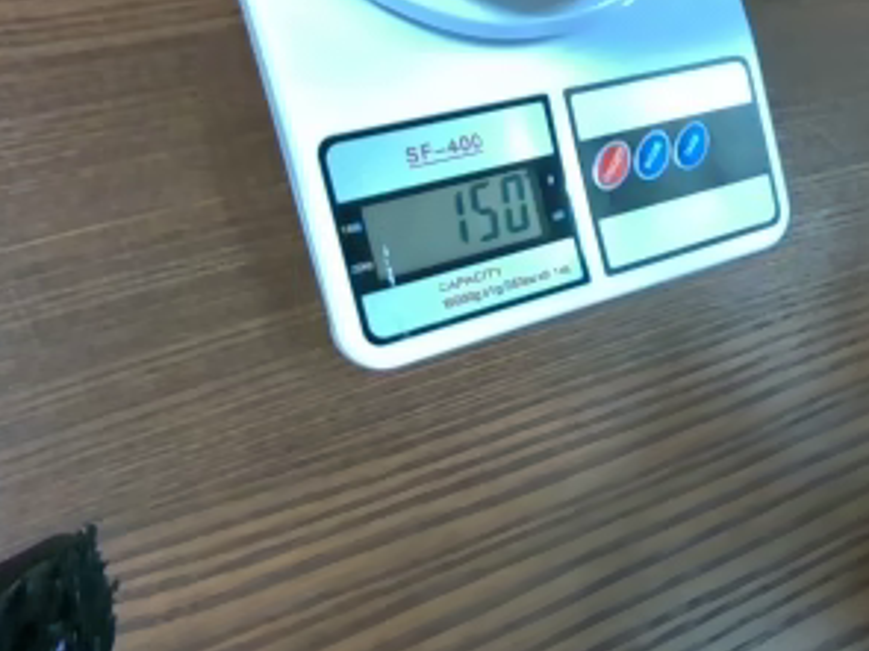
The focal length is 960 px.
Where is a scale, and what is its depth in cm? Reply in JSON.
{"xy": [531, 139], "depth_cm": 27.0}
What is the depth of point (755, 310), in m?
0.318
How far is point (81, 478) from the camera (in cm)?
22.9
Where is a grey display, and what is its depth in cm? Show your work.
Location: (472, 219)
Edges: (373, 246), (537, 197)
Size in pixels = √((537 − 373)² + (246 − 197)²) = 171 px
Actual size ≈ 4.8 cm
Distance from the camera = focal length × actual size ÷ size in pixels = 960 × 4.8 ÷ 171 = 26.9 cm
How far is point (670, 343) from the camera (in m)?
0.303
